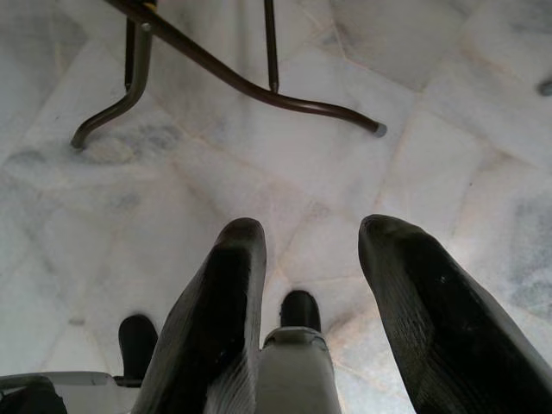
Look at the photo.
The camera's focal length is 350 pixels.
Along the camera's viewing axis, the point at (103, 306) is 676 mm out.
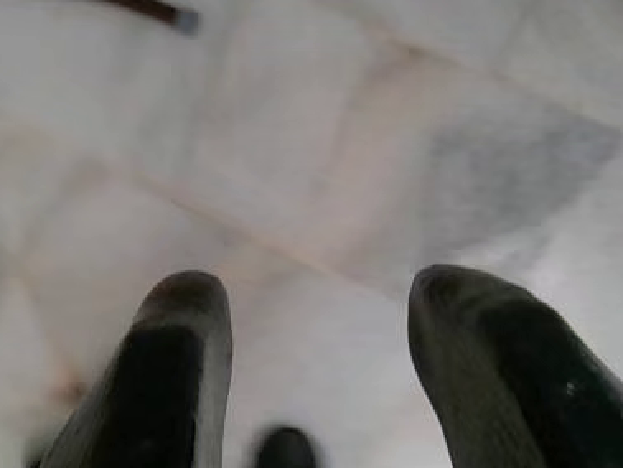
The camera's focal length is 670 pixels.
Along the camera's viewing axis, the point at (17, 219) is 706 mm out.
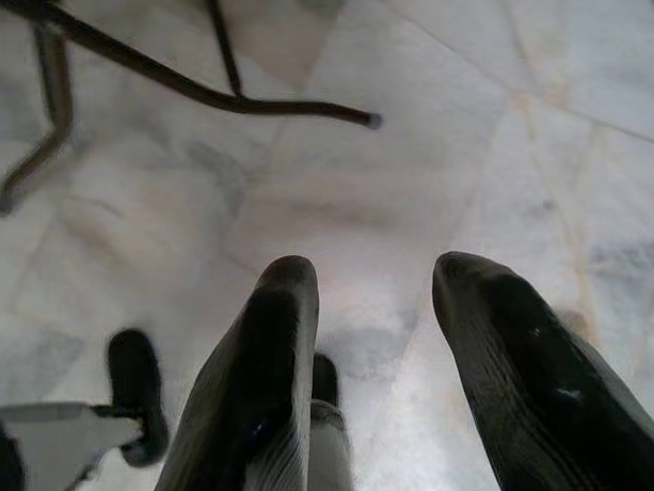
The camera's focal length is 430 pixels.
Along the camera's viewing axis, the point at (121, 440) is 487 mm out.
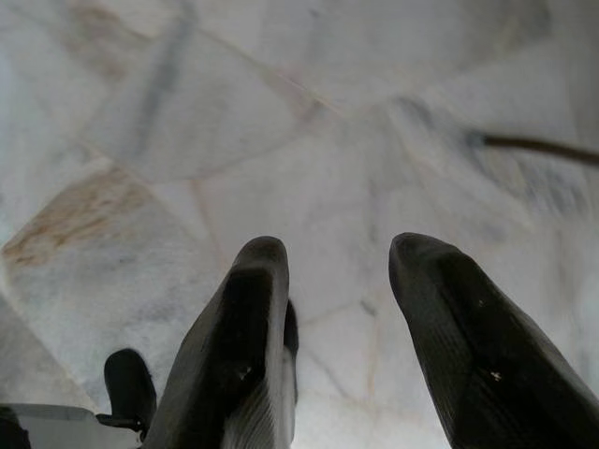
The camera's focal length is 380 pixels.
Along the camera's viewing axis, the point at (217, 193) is 701 mm out.
